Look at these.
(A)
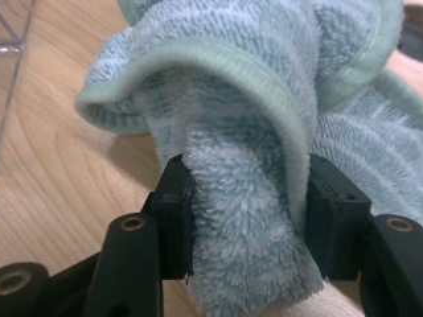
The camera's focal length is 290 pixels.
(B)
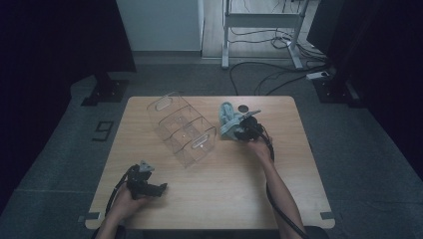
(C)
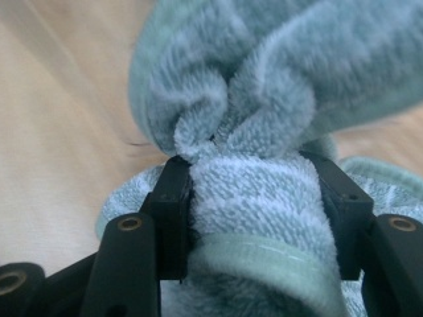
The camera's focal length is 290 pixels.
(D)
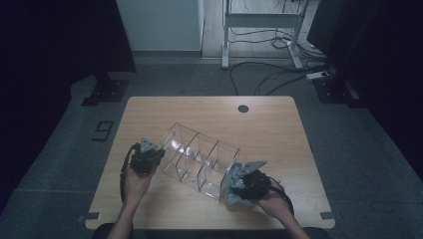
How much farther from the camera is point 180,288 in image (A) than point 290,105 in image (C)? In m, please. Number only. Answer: 0.044
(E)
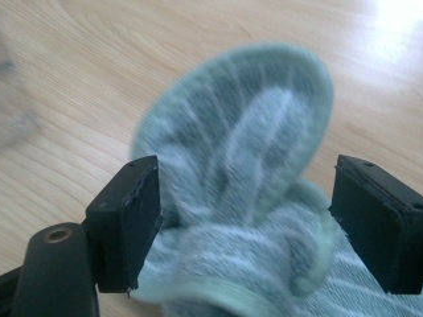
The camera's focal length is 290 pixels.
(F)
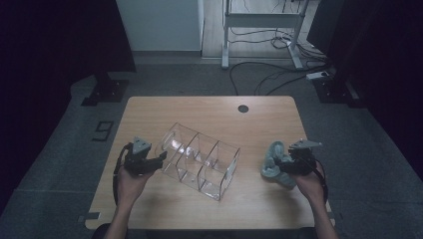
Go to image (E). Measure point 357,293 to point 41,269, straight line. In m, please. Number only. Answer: 0.152
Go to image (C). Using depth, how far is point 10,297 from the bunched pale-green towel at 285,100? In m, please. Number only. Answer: 0.071
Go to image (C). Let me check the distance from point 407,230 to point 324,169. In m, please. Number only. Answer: 0.029
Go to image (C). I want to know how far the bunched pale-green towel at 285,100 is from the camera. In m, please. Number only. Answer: 0.072
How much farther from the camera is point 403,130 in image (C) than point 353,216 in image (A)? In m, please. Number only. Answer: 0.089
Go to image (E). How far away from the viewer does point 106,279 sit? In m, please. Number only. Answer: 0.070
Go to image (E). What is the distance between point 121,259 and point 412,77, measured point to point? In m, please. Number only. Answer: 0.272
